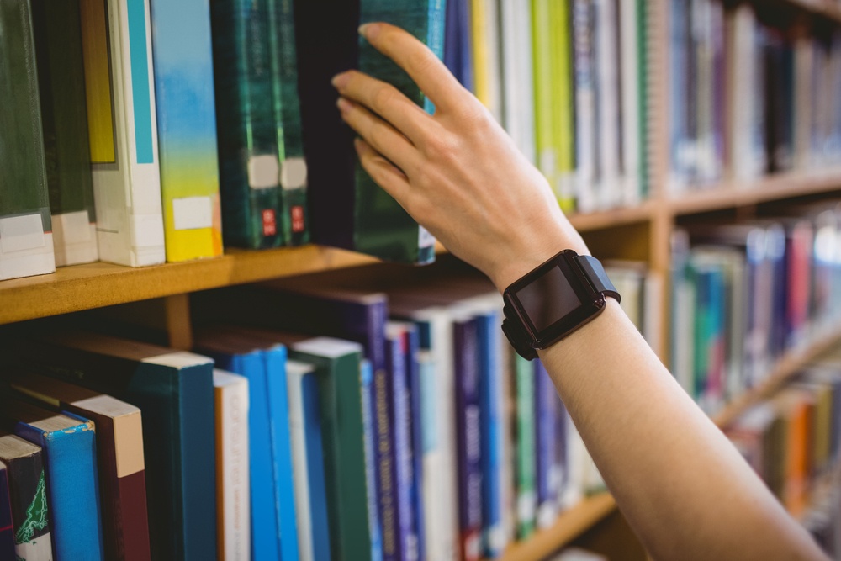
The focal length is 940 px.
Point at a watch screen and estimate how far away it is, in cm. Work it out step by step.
Pixel: (548, 299)
Opposite edges: (527, 314), (568, 283)
Span in pixels = √((568 - 527)² + (314 - 283)²) = 51 px
True span ≈ 2.7 cm
Distance from the camera = focal length · true span / span in pixels = 940 · 2.7 / 51 = 49.8 cm
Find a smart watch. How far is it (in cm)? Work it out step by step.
Pixel: (554, 301)
Opposite edges: (505, 336), (603, 267)
Span in pixels = √((603 - 505)² + (336 - 267)²) = 120 px
True span ≈ 6.3 cm
Distance from the camera = focal length · true span / span in pixels = 940 · 6.3 / 120 = 49.4 cm
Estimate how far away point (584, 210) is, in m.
0.697
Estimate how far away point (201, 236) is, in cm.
47.6
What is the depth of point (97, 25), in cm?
44.2
